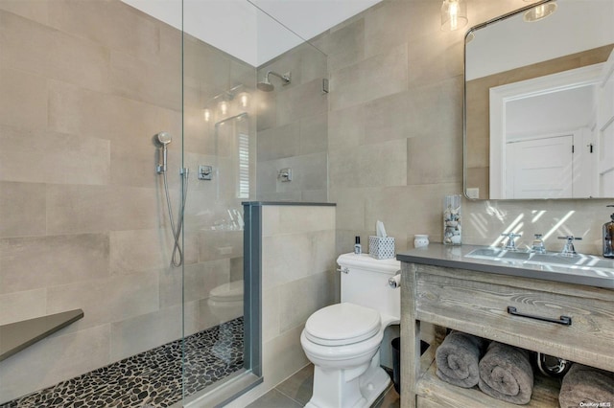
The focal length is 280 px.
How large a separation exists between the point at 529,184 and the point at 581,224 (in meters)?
0.28

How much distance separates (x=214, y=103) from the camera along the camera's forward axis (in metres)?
2.08

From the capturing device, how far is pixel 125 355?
6.62 feet

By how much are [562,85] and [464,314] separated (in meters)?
1.23

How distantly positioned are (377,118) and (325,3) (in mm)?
1100

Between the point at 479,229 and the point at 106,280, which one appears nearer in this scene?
the point at 479,229

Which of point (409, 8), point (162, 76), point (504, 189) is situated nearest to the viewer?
point (504, 189)

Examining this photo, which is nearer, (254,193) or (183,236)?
(183,236)

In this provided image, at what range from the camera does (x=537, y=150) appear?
146 cm

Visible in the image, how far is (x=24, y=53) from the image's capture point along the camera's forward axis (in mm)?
1663

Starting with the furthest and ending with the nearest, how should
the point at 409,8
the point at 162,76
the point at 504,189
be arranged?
the point at 162,76, the point at 409,8, the point at 504,189

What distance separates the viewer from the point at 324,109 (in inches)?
93.7

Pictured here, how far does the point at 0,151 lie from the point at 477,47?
2767mm

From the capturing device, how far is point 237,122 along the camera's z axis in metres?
2.29

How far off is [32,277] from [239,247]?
1.21 metres

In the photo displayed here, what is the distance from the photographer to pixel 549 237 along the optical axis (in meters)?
1.42

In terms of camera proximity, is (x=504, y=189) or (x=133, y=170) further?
(x=133, y=170)

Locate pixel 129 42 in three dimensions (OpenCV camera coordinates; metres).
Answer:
(-1.31, -1.19, 2.07)

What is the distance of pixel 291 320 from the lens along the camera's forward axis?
1.91 metres

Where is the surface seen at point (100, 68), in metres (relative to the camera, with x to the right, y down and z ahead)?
(-1.42, -0.94, 1.95)

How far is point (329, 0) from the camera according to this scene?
89.2 inches

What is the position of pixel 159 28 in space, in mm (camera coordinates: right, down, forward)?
(-1160, -1387, 2225)

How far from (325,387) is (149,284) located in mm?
1506
